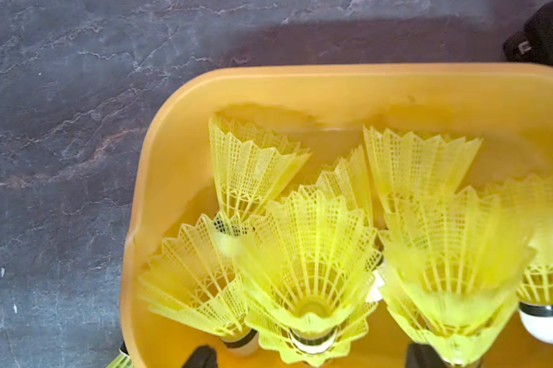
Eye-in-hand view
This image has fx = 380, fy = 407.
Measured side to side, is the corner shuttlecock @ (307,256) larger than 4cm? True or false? true
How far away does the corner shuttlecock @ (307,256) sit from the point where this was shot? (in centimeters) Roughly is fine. about 19cm
